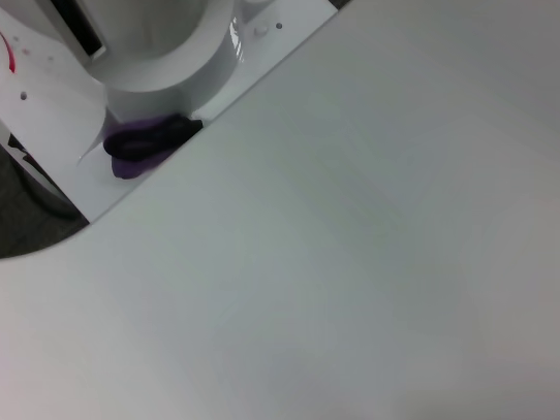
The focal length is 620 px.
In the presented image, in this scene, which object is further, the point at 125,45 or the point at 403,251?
the point at 125,45

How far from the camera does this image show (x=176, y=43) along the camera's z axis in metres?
0.647

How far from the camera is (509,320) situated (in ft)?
0.683

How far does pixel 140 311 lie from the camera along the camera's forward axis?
0.212 m

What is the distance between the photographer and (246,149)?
0.222 m

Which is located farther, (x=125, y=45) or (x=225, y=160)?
(x=125, y=45)

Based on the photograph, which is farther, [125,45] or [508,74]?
[125,45]

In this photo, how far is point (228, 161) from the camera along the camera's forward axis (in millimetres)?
221

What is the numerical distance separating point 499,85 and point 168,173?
0.400ft

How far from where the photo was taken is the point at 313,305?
210mm

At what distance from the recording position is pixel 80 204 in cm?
73.1

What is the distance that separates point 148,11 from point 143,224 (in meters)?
0.410

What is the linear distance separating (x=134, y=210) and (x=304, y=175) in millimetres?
60

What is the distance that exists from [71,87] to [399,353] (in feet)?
2.072

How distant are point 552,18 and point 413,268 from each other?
0.106 metres

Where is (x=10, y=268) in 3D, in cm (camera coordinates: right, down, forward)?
(-9.1, 2.0, 21.4)

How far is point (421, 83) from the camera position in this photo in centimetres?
22.7

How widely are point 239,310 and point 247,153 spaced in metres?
0.055

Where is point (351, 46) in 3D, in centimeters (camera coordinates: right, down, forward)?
(2.6, -6.0, 22.9)

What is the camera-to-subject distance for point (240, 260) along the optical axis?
8.40 inches

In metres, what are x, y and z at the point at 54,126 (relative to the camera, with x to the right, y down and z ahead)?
(-0.264, -0.098, 0.739)
